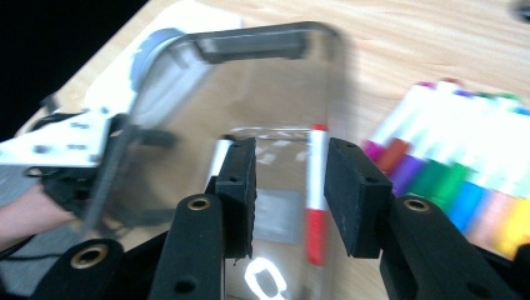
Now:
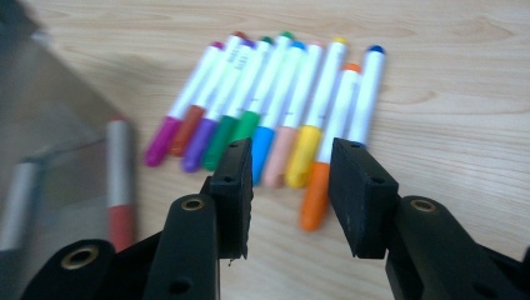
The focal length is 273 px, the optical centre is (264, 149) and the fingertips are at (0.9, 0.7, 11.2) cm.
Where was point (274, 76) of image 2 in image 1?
[490, 138]
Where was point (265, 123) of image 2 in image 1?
[475, 180]
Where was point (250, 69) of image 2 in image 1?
[463, 122]
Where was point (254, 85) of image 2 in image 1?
[467, 140]
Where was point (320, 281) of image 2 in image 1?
out of view
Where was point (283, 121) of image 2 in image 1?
[494, 185]
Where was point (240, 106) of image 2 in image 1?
[450, 156]
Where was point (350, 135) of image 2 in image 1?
out of view
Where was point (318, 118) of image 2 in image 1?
out of view
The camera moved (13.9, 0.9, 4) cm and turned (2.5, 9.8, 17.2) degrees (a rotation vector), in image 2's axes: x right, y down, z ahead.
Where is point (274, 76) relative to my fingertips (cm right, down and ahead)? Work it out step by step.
In image 1: (490, 138)
Lens distortion: small
Without the rotation = (490, 138) rotated by (-2.5, -9.8, -17.2) degrees = (410, 98)
Disparity in x = 410 - 274 = 136 px
Pixels from centre = 410 - 264 = 146 px
Depth = (focal length * move right - pixels from centre * move ahead) / disparity = (273 * 13.9 - 146 * 4) / 136 = (3794.7 - 584) / 136 = 3210.7 / 136 = 23.6 cm
Right of the camera = (x - centre x) * depth / focal length = (274 - 264) * 23.6 / 273 = 0.9 cm
Down from the camera = (y - centre y) * depth / focal length = (76 - 149) * 23.6 / 273 = -6.3 cm
Offset = (right, down, depth) - fingertips = (0.9, -6.3, 23.6) - (0.9, 0.7, 11.2) = (0.0, -7.0, 12.4) cm
Is that point where the fingertips would close? no
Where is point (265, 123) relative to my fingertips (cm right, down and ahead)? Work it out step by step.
In image 1: (475, 180)
Lens distortion: small
Without the rotation = (475, 180) rotated by (-2.5, -9.8, -17.2) degrees = (411, 137)
Disparity in x = 411 - 265 = 146 px
Pixels from centre = 411 - 264 = 147 px
Depth = (focal length * move right - pixels from centre * move ahead) / disparity = (273 * 13.9 - 147 * 4) / 146 = (3794.7 - 588) / 146 = 3206.7 / 146 = 22.0 cm
Right of the camera = (x - centre x) * depth / focal length = (265 - 264) * 22.0 / 273 = 0.1 cm
Down from the camera = (y - centre y) * depth / focal length = (123 - 149) * 22.0 / 273 = -2.1 cm
Offset = (right, down, depth) - fingertips = (0.1, -2.1, 22.0) - (0.9, 0.7, 11.2) = (-0.8, -2.8, 10.8) cm
Is that point where the fingertips would close? no
